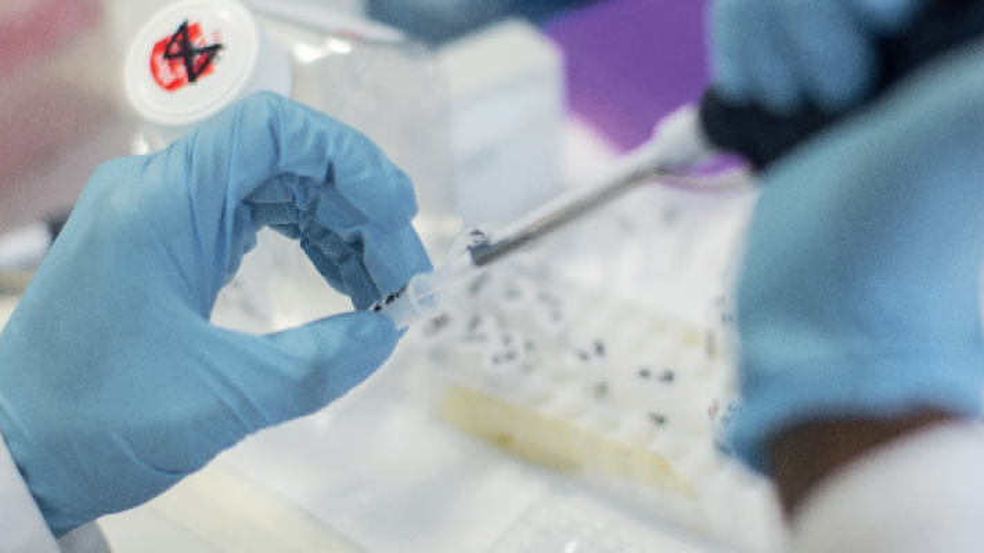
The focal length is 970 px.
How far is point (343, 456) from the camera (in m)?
0.406
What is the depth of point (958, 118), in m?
0.207
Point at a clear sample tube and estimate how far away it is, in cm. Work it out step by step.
Position in the image: (425, 292)
Opposite edges: (385, 315), (472, 263)
Apparent size = √((472 − 385)² + (315 − 263)²) = 101 px
Real size ≈ 3.4 cm
Distance from the camera = focal length × real size / apparent size = 970 × 3.4 / 101 = 32.7 cm
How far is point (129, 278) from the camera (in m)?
0.295
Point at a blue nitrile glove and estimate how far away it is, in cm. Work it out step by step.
Position in the image: (158, 285)
Opposite edges: (17, 463), (370, 144)
Apparent size = √((370 − 17)² + (463 − 144)²) = 476 px
Real size ≈ 14.8 cm
Distance from the camera = focal length × real size / apparent size = 970 × 14.8 / 476 = 30.2 cm
